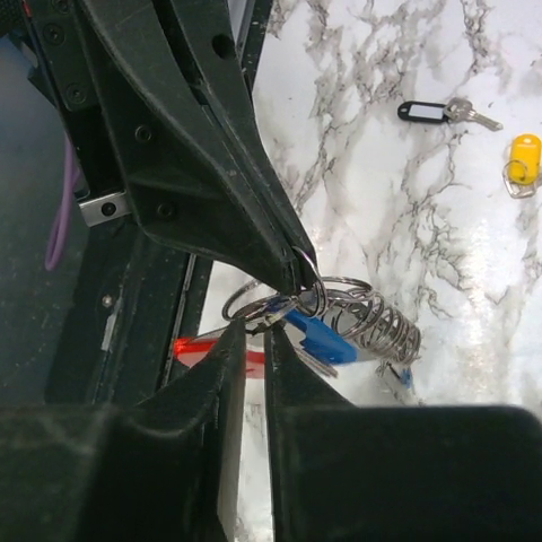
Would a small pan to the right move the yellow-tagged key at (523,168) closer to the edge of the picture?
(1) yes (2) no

2

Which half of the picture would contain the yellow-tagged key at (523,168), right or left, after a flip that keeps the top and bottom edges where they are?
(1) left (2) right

1

